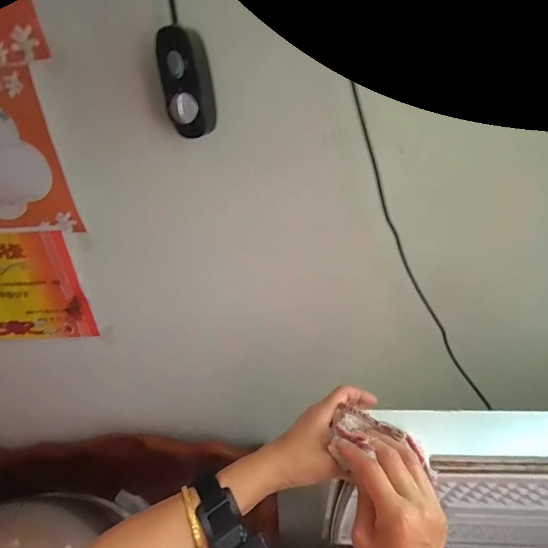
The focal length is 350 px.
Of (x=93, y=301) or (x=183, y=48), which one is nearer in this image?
(x=183, y=48)

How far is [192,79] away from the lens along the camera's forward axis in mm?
361

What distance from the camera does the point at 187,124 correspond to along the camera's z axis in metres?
0.386

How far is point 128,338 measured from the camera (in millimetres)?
614

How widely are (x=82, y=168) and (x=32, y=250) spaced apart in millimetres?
140

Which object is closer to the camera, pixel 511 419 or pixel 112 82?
pixel 511 419

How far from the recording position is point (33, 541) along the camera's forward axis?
51.2 cm

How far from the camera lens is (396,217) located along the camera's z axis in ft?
2.029

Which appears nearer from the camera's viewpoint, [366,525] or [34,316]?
[366,525]

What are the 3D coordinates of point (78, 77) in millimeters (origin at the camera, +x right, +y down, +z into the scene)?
(-263, -265, 466)

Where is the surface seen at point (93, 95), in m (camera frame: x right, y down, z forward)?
(-0.265, -0.263, 0.507)

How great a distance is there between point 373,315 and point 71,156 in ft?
1.759

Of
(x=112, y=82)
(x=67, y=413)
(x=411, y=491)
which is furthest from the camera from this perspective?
(x=67, y=413)

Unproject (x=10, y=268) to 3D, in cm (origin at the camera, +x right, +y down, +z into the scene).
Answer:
(-39.0, -0.8, 51.0)

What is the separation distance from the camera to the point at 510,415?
384mm

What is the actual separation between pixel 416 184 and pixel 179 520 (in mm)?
599

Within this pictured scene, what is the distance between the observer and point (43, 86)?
0.409 metres

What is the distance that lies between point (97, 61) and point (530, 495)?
826 mm

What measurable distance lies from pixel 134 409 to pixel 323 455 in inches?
19.24

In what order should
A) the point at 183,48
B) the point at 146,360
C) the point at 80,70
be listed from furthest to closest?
1. the point at 146,360
2. the point at 80,70
3. the point at 183,48

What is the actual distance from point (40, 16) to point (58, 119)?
10.9 centimetres

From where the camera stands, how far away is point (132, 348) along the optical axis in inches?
24.65

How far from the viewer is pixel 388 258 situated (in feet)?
1.972
